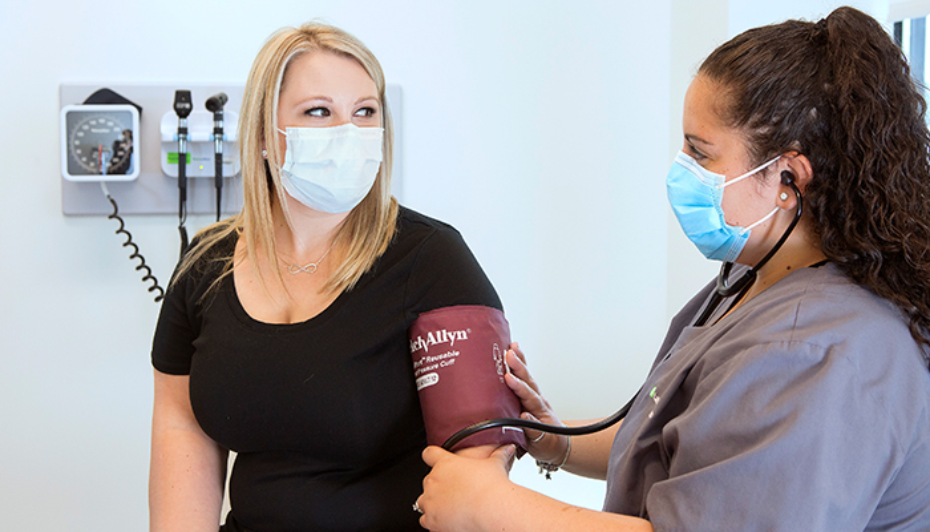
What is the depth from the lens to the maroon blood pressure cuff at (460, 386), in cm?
111.0
